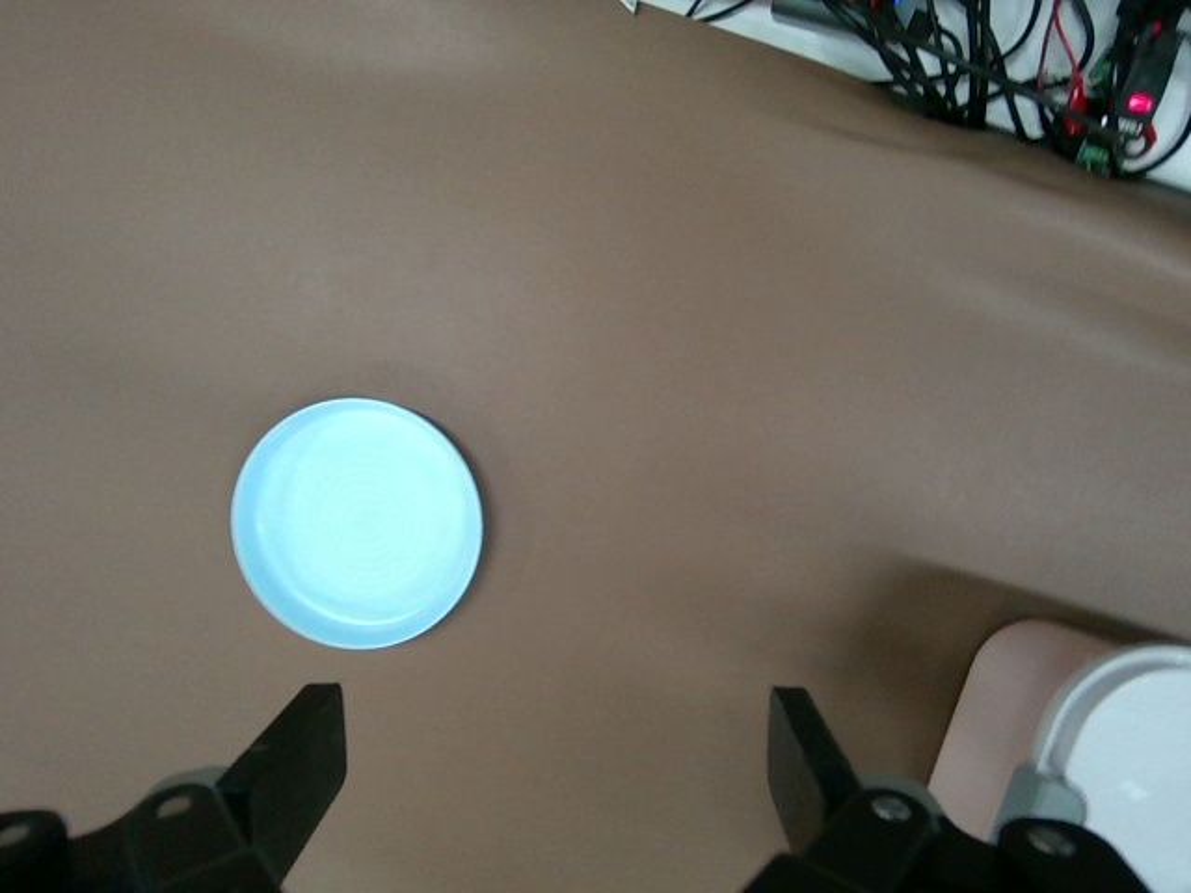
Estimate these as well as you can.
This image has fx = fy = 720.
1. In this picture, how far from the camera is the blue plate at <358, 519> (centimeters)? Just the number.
54.0
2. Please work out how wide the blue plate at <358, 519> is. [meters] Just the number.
0.186
